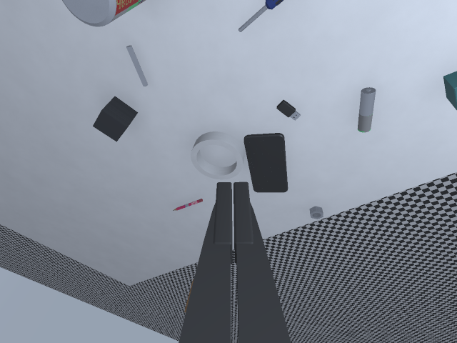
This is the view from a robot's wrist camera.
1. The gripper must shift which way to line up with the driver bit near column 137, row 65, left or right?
That's left.
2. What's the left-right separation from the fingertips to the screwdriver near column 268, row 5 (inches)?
It comes to 1.7in right.
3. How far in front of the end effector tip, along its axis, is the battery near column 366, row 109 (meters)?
The battery near column 366, row 109 is 0.261m ahead.
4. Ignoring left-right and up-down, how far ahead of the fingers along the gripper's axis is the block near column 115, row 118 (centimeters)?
I'd say 30.5cm.
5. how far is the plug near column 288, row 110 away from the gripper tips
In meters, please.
I estimate 0.317m.
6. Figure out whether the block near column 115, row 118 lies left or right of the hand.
The answer is left.
